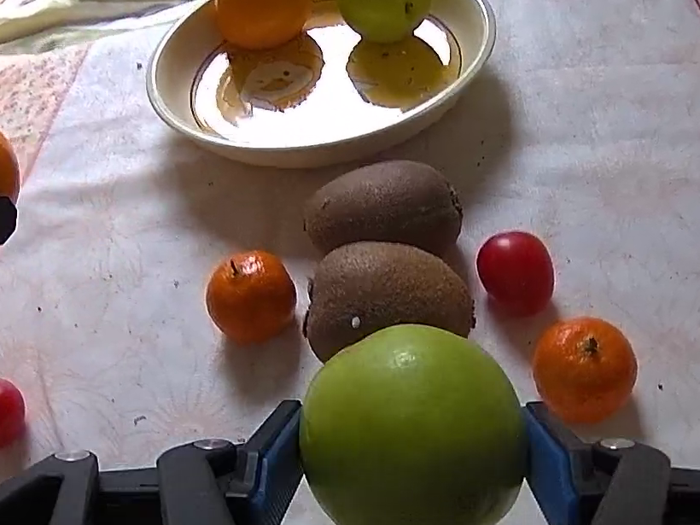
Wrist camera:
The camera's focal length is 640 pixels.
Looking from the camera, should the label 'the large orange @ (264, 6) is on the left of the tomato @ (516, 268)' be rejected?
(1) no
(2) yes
1
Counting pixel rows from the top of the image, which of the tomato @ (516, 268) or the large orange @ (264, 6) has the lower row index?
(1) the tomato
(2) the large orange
2
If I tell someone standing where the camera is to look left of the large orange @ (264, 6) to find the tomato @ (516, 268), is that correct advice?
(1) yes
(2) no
2
